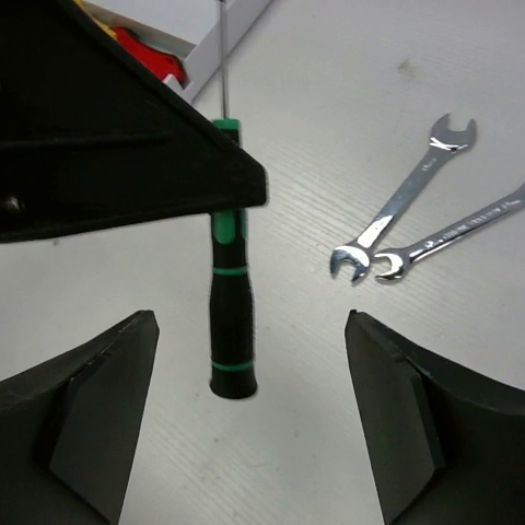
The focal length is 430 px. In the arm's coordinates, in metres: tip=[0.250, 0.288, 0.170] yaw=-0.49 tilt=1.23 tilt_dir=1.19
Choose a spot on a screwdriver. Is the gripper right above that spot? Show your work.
Screwdriver: pixel (232, 319)
Going straight down, the gripper lands at: (251, 322)
Gap right in the picture ≈ -0.006 m
Gap up in the picture ≈ 0.001 m
Picture right, in the arm's axes = (cos(yaw), sin(yaw)) = (cos(-0.49), sin(-0.49)) = (0.882, -0.471)
Picture up, in the arm's axes = (-sin(yaw), cos(yaw)) = (0.471, 0.882)
Move = gap right · picture right + gap up · picture up = -0.006 · (0.882, -0.471) + 0.001 · (0.471, 0.882) = (-0.005, 0.004) m
Goal = tip + move = (0.250, 0.288) + (-0.005, 0.004) = (0.245, 0.292) m
Distance to move = √((-0.005)² + 0.004²) = 0.006 m
Lined up (within 0.02 m)? 0.006 < 0.02, so yes
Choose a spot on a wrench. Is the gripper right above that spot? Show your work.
Wrench: pixel (445, 142)
Going straight down, the gripper lands at: (251, 322)
Gap right in the picture ≈ 0.103 m
Gap up in the picture ≈ 0.164 m
Picture right, in the arm's axes = (cos(yaw), sin(yaw)) = (cos(-0.49), sin(-0.49)) = (0.882, -0.471)
Picture up, in the arm's axes = (-sin(yaw), cos(yaw)) = (0.471, 0.882)
Move = gap right · picture right + gap up · picture up = 0.103 · (0.882, -0.471) + 0.164 · (0.471, 0.882) = (0.168, 0.096) m
Goal = tip + move = (0.250, 0.288) + (0.168, 0.096) = (0.418, 0.384) m
Distance to move = √(0.168² + 0.096²) = 0.193 m
Lined up (within 0.02 m)? 0.193 ≥ 0.02, so no
